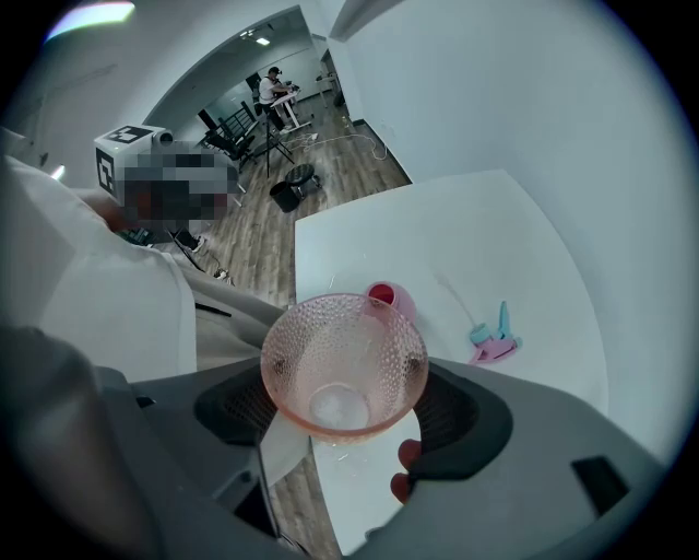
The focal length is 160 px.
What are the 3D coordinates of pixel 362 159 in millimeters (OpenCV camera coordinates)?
(186, -1462, 1776)

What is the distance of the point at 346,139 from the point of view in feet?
6.958

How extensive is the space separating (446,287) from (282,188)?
1.895 metres

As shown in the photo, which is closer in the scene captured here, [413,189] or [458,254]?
[458,254]

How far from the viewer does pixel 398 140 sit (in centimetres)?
122.9

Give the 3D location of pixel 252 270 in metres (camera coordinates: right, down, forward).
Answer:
(-0.934, -0.076, 1.520)

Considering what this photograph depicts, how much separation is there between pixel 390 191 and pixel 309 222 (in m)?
0.217

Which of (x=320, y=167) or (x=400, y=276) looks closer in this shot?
(x=400, y=276)

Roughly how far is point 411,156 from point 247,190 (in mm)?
2500

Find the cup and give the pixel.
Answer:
(344, 366)

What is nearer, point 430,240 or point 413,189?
point 430,240

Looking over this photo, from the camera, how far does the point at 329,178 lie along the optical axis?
1768 mm

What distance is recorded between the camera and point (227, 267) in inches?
65.70

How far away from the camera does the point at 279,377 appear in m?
0.067

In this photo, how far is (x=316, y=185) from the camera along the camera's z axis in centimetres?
172.3

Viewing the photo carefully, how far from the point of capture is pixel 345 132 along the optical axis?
224.0cm

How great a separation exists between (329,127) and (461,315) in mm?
3798

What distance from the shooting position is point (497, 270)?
23.9 cm
